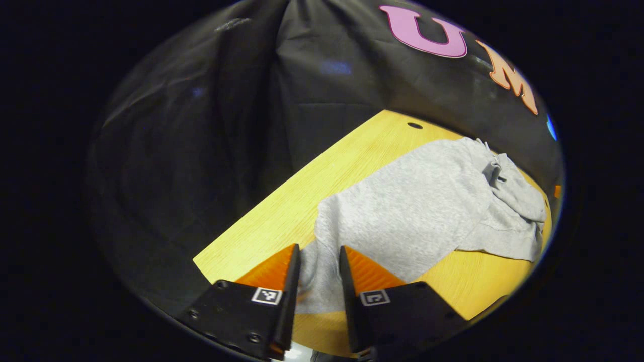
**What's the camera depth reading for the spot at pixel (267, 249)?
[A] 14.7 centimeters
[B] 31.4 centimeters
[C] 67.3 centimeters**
A

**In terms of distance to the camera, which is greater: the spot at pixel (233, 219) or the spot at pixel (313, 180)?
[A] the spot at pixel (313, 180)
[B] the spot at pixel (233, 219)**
B

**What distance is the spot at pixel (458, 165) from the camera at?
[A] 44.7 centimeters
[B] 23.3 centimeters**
B

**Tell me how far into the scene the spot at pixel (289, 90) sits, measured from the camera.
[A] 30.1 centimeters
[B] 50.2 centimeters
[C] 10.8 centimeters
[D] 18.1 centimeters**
B

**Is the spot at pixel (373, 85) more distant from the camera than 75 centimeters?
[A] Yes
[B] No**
B

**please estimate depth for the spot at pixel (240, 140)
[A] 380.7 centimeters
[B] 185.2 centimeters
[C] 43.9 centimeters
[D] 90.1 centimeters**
C

